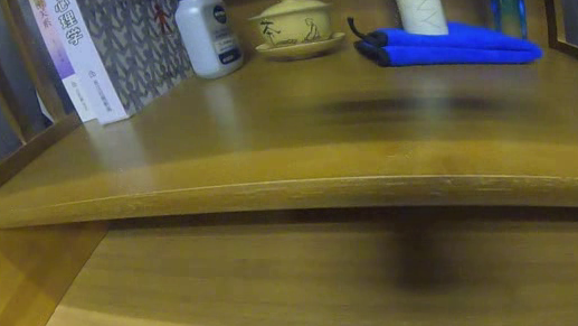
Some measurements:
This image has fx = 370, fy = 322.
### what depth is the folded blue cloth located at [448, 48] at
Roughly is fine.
0.25 metres

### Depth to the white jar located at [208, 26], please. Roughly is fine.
0.30 metres

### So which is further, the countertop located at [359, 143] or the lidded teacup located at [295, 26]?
the lidded teacup

